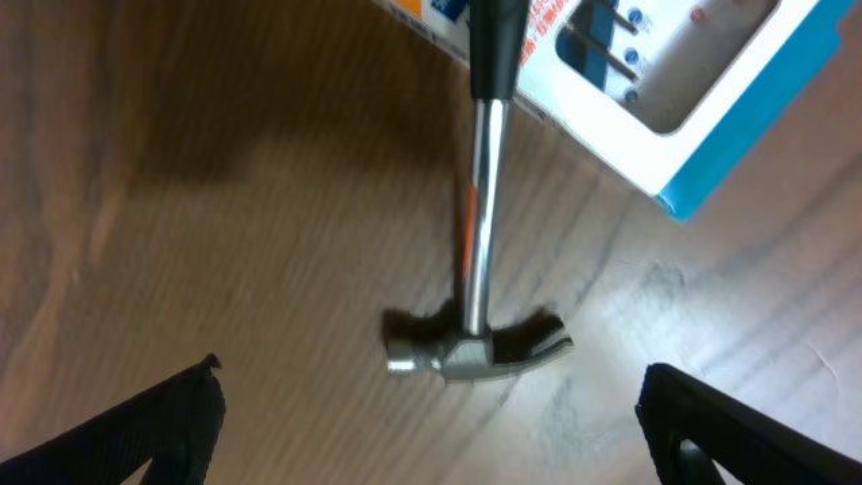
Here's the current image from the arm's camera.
For alignment with the box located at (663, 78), the direction of travel is right.
The hammer lies at roughly 16 centimeters from the camera.
Along where the gripper points, the separation between its tips and the box is 7 centimeters.
